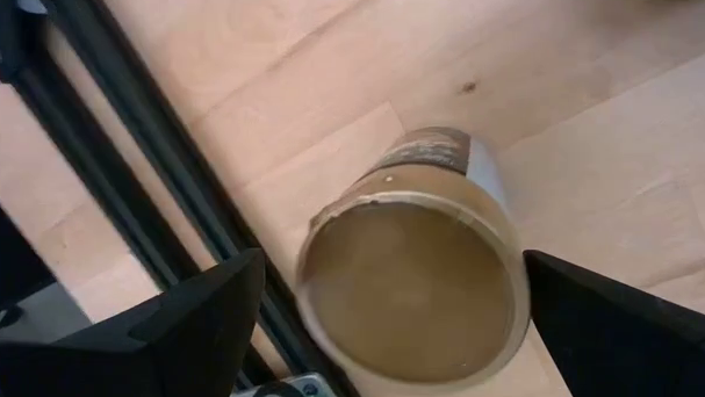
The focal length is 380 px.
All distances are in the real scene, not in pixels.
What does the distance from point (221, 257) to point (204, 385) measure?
0.511 feet

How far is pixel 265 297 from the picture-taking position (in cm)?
22.9

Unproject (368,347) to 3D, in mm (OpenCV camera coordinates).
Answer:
(4, 41, 101)

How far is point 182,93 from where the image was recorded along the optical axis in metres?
0.216

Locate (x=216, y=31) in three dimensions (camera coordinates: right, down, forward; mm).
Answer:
(-71, -88, 200)

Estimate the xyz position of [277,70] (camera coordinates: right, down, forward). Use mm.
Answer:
(-39, -67, 197)

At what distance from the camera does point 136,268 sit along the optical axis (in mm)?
261

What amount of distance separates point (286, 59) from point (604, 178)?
0.539 ft

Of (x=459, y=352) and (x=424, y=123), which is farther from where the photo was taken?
(x=424, y=123)

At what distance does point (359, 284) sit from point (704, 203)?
0.171 meters

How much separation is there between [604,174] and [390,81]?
0.109 m

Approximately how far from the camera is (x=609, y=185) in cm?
17.2

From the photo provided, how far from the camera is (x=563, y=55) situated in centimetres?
16.1

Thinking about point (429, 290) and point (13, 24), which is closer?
point (429, 290)

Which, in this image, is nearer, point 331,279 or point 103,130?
point 331,279

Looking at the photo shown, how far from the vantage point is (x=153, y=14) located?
0.676ft

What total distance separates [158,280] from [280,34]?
0.170m

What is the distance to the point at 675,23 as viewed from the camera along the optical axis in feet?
0.486

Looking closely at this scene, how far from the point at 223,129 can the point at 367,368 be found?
0.162 meters

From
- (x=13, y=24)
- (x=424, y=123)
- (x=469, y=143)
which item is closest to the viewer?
(x=469, y=143)

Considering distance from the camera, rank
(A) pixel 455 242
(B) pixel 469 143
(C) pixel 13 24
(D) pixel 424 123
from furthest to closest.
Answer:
(C) pixel 13 24
(D) pixel 424 123
(B) pixel 469 143
(A) pixel 455 242

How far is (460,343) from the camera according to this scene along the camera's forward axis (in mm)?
94

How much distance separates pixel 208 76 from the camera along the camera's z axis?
0.684 feet
